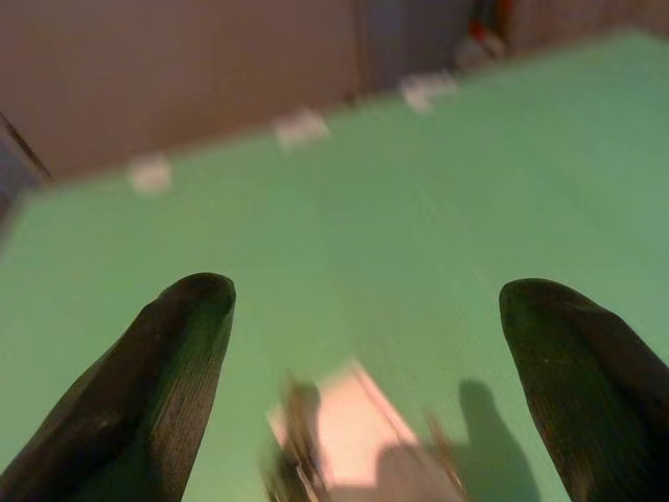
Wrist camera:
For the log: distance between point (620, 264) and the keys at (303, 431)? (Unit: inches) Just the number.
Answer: 7.8
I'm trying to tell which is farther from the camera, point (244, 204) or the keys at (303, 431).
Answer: point (244, 204)
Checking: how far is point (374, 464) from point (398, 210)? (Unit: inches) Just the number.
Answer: 6.9
